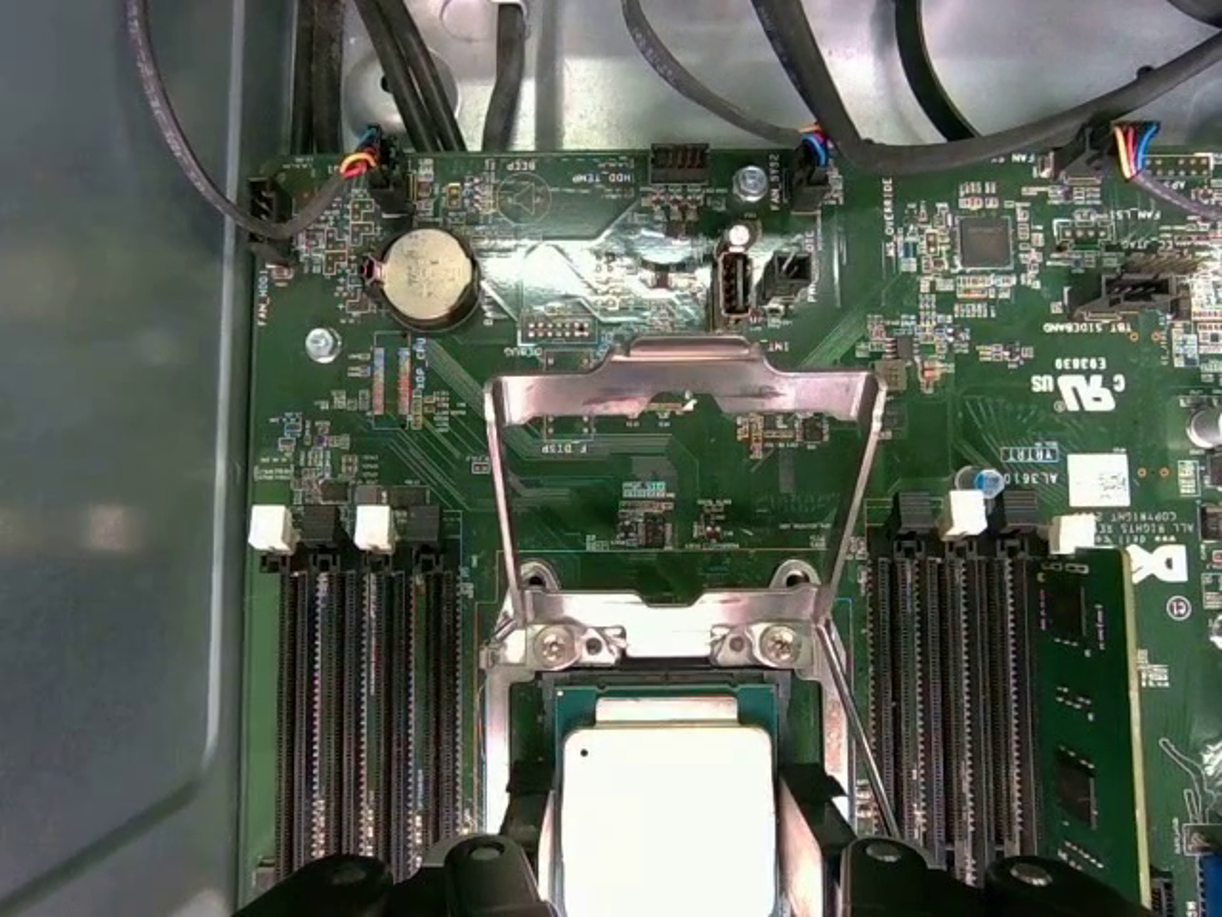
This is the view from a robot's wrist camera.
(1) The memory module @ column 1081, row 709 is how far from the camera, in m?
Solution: 0.139
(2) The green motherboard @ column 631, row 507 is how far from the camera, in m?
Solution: 0.163
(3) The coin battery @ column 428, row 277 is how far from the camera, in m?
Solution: 0.161
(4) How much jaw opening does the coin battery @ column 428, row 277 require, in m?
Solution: 0.022
